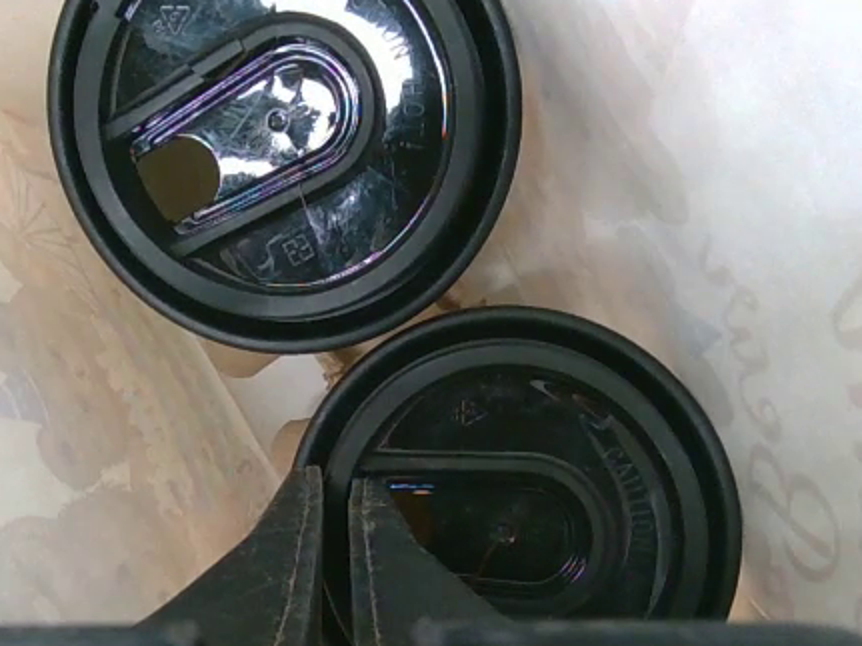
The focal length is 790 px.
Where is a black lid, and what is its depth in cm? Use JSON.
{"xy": [327, 69], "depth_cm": 13.4}
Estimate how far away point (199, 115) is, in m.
0.14
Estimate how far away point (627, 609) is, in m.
0.15
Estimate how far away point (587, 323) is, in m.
0.14
